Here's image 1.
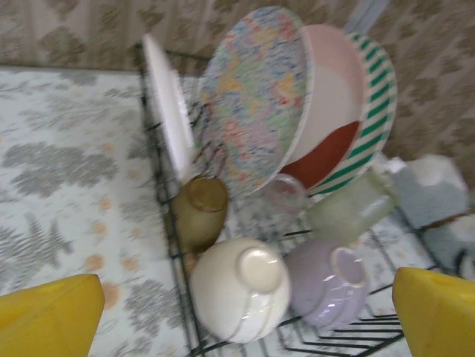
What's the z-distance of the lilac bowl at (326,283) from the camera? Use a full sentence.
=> From the viewpoint of this photo, the lilac bowl at (326,283) is 0.330 meters away.
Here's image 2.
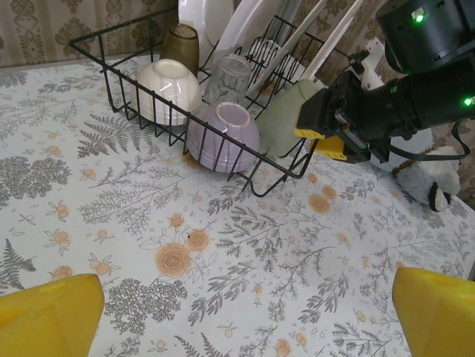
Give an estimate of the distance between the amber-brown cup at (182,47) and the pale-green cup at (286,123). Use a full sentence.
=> The vector from the amber-brown cup at (182,47) to the pale-green cup at (286,123) has a length of 0.213 meters.
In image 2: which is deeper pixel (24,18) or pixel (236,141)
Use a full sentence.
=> Of pixel (24,18) and pixel (236,141), the one sitting further away is pixel (24,18).
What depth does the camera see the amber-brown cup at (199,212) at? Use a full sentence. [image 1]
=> The distance between the camera and the amber-brown cup at (199,212) comes out to 0.298 meters.
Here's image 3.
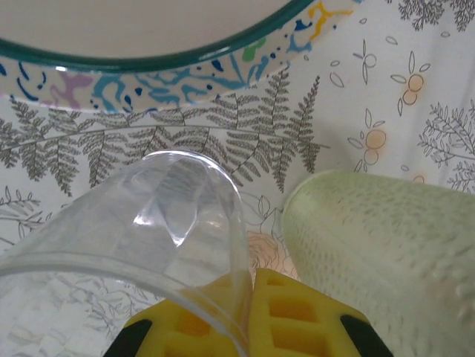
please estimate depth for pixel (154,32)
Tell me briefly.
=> Pixel (154,32) sits 0.124 meters from the camera.
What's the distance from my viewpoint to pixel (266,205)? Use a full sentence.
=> Seen from the camera, pixel (266,205) lies at a depth of 0.156 meters.
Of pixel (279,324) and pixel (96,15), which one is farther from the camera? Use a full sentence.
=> Given pixel (96,15) and pixel (279,324), the farther one from the lens is pixel (96,15).
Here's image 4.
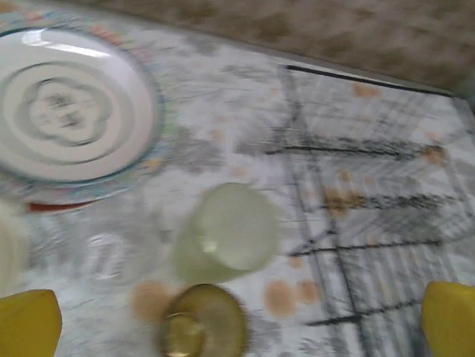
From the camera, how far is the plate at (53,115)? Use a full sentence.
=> From the viewpoint of this photo, the plate at (53,115) is 0.375 meters away.
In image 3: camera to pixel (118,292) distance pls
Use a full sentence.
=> Relative to the camera, pixel (118,292) sits at a depth of 0.151 meters.
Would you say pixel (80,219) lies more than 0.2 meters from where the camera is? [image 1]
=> yes
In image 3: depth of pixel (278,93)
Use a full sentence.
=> Seen from the camera, pixel (278,93) lies at a depth of 0.143 meters.
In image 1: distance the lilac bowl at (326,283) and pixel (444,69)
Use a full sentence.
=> A straight line from the lilac bowl at (326,283) to pixel (444,69) would be 0.627 meters long.
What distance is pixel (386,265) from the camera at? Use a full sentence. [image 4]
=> Relative to the camera, pixel (386,265) sits at a depth of 0.509 meters.
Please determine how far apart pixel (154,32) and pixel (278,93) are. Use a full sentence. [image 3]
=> Pixel (278,93) lies at a distance from pixel (154,32) of about 0.063 meters.
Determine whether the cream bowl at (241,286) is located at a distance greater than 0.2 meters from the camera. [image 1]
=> yes
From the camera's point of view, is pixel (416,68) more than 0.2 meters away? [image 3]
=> no
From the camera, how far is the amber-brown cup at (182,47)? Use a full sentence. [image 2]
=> The distance from the camera to the amber-brown cup at (182,47) is 0.477 meters.
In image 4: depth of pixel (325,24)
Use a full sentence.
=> From where the picture was taken, pixel (325,24) is about 0.622 meters away.
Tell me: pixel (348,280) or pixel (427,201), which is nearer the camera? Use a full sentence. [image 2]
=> Of pixel (348,280) and pixel (427,201), the shallower in depth is pixel (348,280).
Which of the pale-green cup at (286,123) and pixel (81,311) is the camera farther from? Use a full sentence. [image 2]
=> Comparing the pale-green cup at (286,123) with pixel (81,311), the object at greater depth is the pale-green cup at (286,123).
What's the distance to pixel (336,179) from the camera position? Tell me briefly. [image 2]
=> The depth of pixel (336,179) is 0.543 meters.
